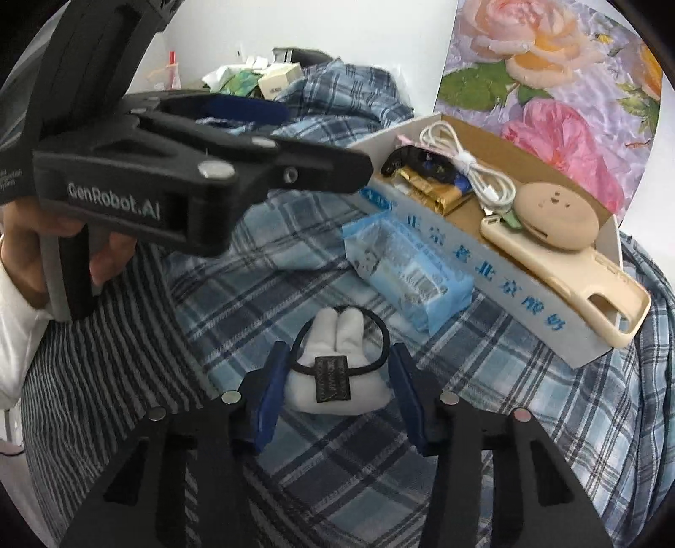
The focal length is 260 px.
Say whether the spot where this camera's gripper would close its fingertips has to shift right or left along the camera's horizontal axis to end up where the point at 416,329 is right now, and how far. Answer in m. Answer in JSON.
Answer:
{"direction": "right", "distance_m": 0.043}

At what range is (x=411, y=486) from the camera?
88 millimetres

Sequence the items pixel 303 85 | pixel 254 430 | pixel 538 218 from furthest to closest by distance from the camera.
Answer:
1. pixel 303 85
2. pixel 538 218
3. pixel 254 430

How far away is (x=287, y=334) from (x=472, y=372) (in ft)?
0.347

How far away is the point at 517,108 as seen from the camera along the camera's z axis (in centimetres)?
20.0

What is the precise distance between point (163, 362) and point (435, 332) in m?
0.153

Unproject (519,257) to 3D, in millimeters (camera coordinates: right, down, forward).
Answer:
(121, -16, 142)

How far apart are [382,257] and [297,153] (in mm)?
83

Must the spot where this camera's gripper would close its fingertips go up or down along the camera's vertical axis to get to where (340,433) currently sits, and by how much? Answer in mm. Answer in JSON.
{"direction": "down", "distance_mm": 35}

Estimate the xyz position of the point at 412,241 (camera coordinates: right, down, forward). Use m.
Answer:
(0.042, -0.022, 0.140)

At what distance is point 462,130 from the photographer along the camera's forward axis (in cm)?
23.9

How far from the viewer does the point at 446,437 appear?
6.1 centimetres

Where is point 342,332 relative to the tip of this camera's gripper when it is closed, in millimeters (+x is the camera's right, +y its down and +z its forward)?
(2, -13, -9)

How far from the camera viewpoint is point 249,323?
0.483ft

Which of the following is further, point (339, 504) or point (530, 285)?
point (530, 285)

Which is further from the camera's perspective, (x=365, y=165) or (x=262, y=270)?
(x=262, y=270)

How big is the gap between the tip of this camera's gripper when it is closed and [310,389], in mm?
32

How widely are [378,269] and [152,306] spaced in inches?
5.47

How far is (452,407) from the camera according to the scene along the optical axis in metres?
0.069

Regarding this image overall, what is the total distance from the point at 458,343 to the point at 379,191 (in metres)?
0.109

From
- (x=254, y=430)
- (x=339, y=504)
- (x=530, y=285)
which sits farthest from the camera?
(x=530, y=285)

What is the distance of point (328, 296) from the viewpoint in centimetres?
15.7

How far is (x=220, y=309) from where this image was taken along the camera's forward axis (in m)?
0.154

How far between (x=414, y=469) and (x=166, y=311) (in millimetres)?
161

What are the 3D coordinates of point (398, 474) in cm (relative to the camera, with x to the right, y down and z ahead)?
(2.8, 8.9, 9.3)

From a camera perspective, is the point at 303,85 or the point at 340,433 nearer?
the point at 340,433

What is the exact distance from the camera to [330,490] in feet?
0.297
